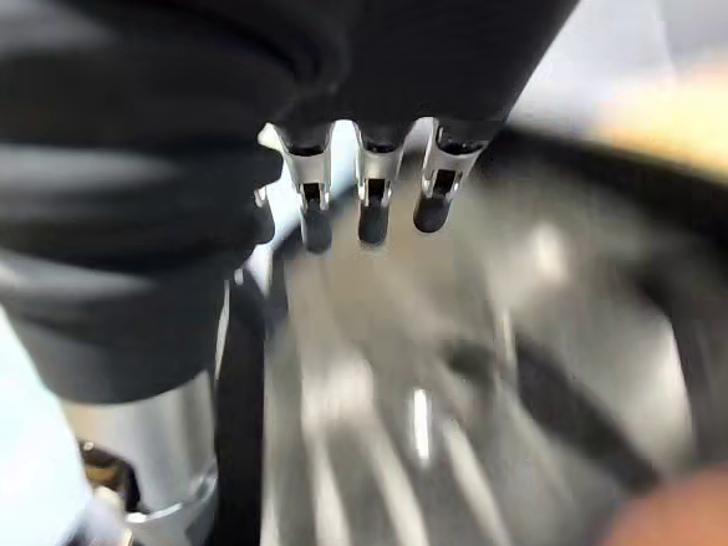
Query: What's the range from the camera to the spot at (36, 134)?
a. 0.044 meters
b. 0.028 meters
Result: a.
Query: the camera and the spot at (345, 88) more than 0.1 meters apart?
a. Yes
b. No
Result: b.
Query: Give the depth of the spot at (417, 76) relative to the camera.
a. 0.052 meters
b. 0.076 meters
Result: b.
